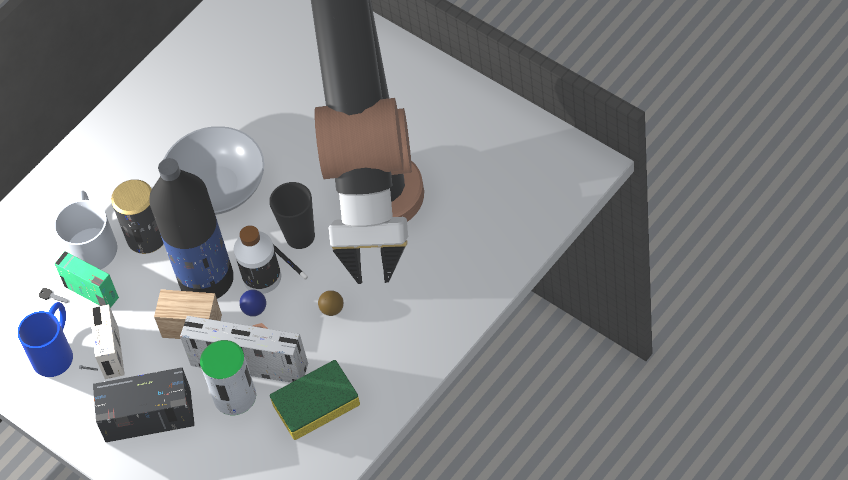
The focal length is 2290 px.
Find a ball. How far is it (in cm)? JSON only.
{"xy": [330, 303], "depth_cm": 351.3}
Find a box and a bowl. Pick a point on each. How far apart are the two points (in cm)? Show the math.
Box: pixel (86, 280), depth ~ 353.9 cm
Bowl: pixel (221, 164), depth ~ 371.5 cm
Difference across the image ~ 26.8 cm
Depth difference = 371.5 - 353.9 = 17.6 cm
Distance = sqrt(difference across the image**2 + depth difference**2) = sqrt(26.8**2 + 17.6**2) = 32.1 cm
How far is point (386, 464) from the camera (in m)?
4.111
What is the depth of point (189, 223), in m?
3.398
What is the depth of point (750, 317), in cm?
420.0
